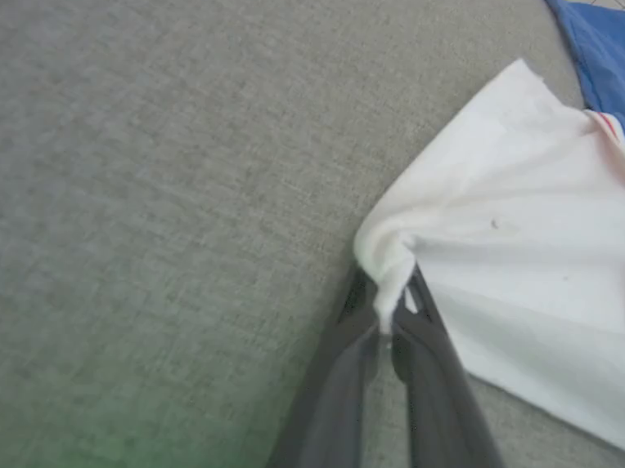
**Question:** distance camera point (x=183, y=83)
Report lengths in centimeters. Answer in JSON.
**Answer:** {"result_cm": 10.4}

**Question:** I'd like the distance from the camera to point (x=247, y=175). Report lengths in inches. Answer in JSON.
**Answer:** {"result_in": 3.9}

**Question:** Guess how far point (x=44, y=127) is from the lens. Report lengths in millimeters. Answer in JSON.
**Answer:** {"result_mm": 90}

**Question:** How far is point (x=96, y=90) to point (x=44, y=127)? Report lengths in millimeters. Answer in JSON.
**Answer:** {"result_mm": 14}

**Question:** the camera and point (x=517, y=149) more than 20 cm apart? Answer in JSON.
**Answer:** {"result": false}

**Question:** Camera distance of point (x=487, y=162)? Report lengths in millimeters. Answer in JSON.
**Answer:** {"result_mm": 120}

